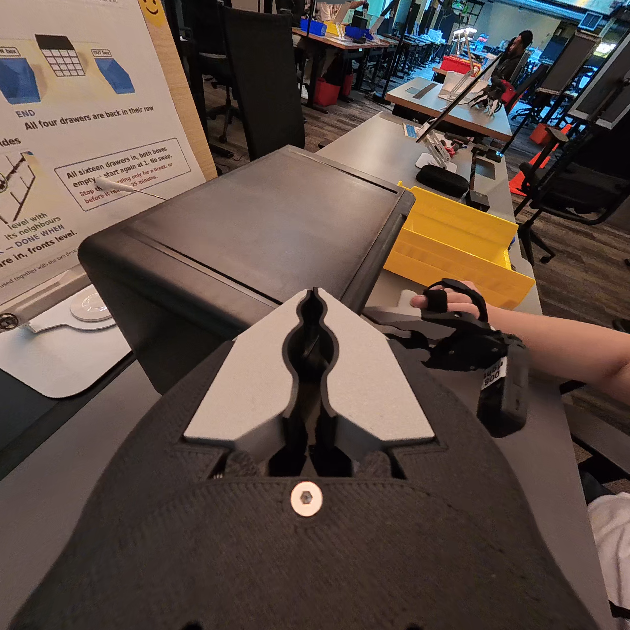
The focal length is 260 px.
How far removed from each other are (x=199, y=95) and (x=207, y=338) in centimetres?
261.1

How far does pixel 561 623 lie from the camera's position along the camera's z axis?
39mm

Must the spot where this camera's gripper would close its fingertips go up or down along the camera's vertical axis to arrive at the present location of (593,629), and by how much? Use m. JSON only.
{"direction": "down", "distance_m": 0.061}

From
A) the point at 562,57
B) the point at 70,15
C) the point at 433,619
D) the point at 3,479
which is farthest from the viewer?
the point at 562,57

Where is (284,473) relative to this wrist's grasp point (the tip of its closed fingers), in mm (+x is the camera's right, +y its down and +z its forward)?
(-31, 183, 129)

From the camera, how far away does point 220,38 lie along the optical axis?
89.30 inches

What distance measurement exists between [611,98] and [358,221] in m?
1.846

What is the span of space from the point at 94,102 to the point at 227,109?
2.997 meters

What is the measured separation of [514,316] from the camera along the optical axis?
40.7 cm

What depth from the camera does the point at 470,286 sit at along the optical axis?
33.9 centimetres

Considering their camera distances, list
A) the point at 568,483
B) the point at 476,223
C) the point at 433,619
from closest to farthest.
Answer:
the point at 433,619 → the point at 568,483 → the point at 476,223

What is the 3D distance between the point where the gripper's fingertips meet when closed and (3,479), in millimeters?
331

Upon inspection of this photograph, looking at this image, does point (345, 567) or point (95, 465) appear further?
point (95, 465)

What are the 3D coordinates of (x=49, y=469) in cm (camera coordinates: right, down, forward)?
(-24.7, 14.4, 24.6)

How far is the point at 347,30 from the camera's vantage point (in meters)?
3.833

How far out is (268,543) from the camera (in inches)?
1.76

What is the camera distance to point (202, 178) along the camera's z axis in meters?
0.325

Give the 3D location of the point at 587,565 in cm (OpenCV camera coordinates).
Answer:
(29.3, 26.9, 28.4)

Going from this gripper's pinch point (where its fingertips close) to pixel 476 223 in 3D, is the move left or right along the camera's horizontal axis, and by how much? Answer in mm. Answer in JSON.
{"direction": "right", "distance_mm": 369}

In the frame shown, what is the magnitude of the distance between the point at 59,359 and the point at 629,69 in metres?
2.182

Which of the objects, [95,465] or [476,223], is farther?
[476,223]

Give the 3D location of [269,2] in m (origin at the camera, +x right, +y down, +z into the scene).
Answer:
(-0.396, -2.707, 2.287)

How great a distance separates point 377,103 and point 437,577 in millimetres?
6137

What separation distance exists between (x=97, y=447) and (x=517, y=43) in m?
3.120

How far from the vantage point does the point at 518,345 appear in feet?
0.979

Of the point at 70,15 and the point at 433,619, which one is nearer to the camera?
the point at 433,619

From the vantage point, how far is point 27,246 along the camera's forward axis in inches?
7.81
